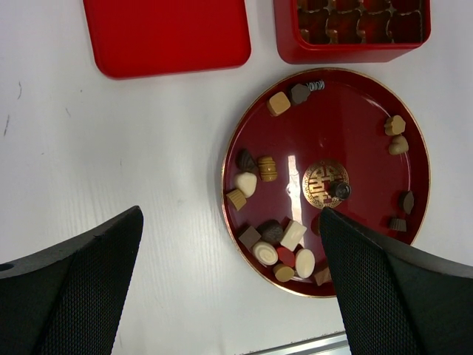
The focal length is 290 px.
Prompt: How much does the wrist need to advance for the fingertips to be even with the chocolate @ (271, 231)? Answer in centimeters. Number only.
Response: 10.4

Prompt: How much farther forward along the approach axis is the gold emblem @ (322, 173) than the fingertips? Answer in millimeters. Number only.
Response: 178

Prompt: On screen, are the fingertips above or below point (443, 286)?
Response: above

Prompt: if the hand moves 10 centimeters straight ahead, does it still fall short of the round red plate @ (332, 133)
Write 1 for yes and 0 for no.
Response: 1

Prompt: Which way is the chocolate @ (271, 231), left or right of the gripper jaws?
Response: right

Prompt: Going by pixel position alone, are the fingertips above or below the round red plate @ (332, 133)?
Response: below

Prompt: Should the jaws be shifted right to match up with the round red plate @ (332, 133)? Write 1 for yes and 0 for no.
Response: 1

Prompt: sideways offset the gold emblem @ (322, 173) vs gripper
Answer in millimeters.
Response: right by 122

